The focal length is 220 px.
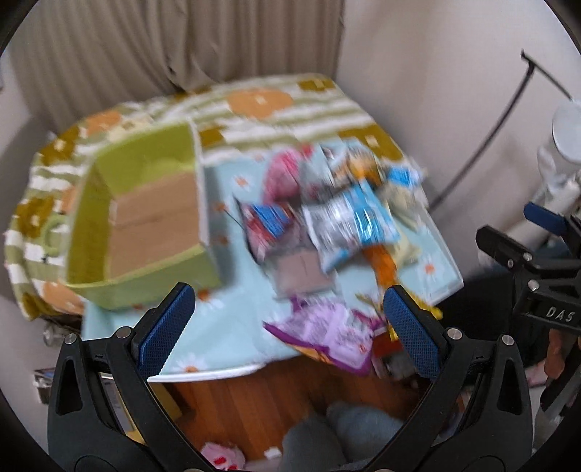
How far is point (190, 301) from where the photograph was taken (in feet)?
0.337

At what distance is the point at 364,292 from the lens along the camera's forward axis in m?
0.319

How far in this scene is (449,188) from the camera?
0.771 metres

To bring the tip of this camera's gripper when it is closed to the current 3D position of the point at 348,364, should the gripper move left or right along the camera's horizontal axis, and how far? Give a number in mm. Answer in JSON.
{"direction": "right", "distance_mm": 66}

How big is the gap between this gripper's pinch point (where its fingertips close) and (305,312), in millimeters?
156

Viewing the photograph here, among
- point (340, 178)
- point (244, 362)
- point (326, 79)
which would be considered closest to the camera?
point (244, 362)

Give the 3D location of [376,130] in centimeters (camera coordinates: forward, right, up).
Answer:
(88.8, 38.3, 41.4)

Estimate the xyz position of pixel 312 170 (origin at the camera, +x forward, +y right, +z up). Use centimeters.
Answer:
(36.4, 3.6, 8.9)

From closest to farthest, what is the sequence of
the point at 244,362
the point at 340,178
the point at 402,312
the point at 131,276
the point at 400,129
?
the point at 402,312 → the point at 131,276 → the point at 244,362 → the point at 340,178 → the point at 400,129

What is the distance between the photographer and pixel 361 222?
304 mm

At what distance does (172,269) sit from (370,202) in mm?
294

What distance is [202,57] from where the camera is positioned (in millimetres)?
978

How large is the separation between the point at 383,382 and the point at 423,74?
1432 millimetres

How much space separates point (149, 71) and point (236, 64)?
0.570 m

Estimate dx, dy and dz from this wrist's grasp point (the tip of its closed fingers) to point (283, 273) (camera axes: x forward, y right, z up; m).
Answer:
(0.200, -0.011, -0.041)

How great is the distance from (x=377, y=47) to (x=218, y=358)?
1.469m

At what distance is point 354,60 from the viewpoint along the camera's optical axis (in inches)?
44.08

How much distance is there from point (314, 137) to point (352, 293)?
659 millimetres

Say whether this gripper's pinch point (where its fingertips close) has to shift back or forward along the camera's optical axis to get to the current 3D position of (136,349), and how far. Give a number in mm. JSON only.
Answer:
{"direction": "back", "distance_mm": 73}

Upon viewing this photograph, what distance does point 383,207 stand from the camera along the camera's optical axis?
0.325 metres

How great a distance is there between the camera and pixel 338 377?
81.3cm

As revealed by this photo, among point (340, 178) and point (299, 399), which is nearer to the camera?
point (340, 178)

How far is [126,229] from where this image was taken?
1.236ft

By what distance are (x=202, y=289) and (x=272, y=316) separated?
0.119 metres

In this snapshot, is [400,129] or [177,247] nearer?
[177,247]

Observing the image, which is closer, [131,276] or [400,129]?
[131,276]

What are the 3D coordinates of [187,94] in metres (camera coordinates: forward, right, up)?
(1.034, -0.593, 0.745)
